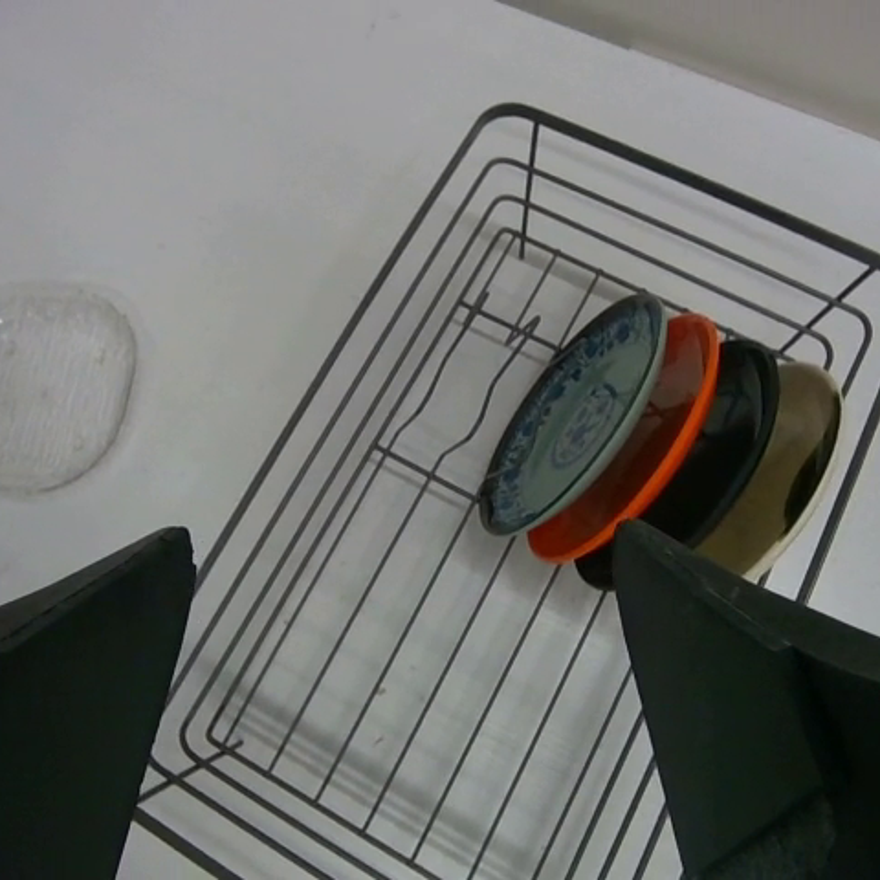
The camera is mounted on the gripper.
Operator: Would the test x < width / 2 evaluate to true for the black plate at pixel (x=748, y=440)?
Robot: no
Operator: If one sentence says the black plate at pixel (x=748, y=440) is not left of centre and another says the black plate at pixel (x=748, y=440) is not right of centre, which sentence is wrong, the first or the second?
Robot: the second
Operator: Splitting the photo down the middle, which half would be wrong to throw away if the part of the cream plate at pixel (x=809, y=459) is needed, left or right?
Robot: right
